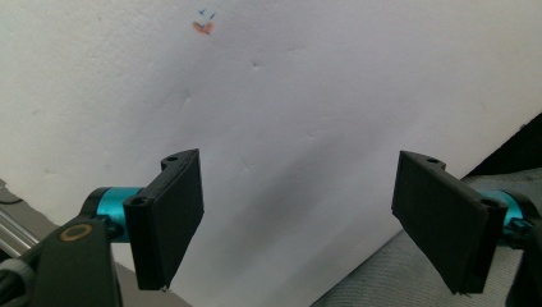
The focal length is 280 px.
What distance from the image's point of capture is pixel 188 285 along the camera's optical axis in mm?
159

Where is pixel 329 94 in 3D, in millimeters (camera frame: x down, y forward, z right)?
(-28, 133, 29)

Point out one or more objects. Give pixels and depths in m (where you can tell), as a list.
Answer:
- white table (307,96): 0.134 m
- teal fitting (110,204)

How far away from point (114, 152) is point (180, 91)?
1.90 inches

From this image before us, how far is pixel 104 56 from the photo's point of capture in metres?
0.132

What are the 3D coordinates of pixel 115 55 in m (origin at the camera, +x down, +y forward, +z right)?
(-0.047, 0.132, -0.074)

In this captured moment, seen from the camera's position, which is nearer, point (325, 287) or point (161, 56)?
point (161, 56)

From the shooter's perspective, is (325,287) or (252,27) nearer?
(252,27)

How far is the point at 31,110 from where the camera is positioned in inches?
5.48

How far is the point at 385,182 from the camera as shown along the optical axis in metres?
0.142

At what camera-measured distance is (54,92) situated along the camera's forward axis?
137 millimetres

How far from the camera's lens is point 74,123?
0.140 m

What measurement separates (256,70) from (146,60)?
5.3 cm

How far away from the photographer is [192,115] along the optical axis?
137mm

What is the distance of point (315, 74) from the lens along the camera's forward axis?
0.131 meters

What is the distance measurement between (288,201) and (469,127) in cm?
9.7
